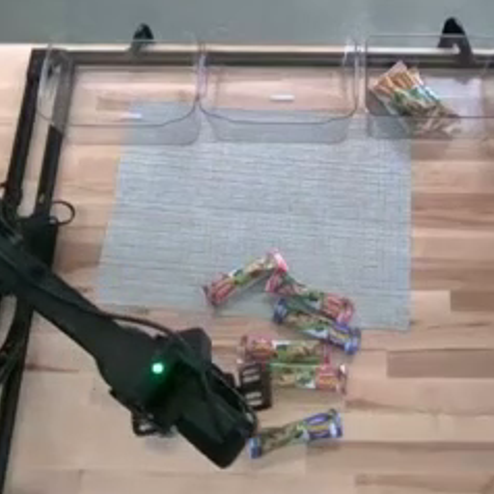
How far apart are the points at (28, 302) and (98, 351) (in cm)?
8.4
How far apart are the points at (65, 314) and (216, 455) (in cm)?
21.1
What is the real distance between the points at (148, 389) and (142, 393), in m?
0.007
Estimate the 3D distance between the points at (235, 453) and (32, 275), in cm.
28.6
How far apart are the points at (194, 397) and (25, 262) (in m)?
0.222
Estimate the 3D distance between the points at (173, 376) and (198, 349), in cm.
14.2
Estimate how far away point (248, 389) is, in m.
0.802
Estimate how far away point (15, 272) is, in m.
0.630
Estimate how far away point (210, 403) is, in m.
0.700
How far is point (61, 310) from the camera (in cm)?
64.2
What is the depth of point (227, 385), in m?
0.826
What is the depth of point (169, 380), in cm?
67.1
